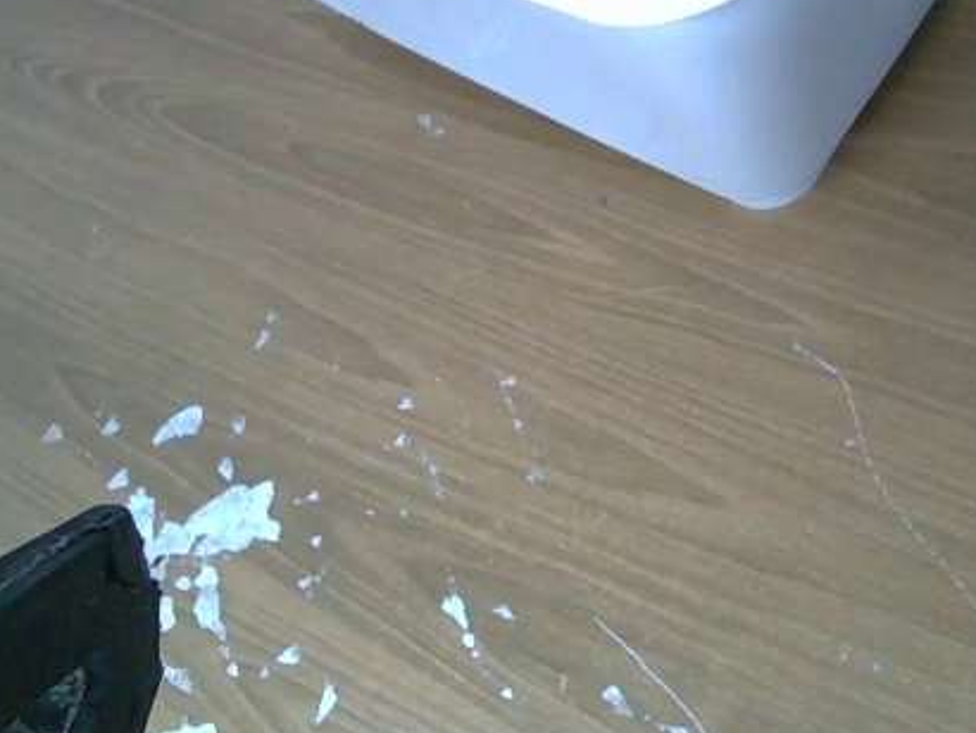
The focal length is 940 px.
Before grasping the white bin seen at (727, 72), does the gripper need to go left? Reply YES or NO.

NO

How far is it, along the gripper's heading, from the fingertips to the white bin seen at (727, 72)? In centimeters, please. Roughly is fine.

approx. 17 cm

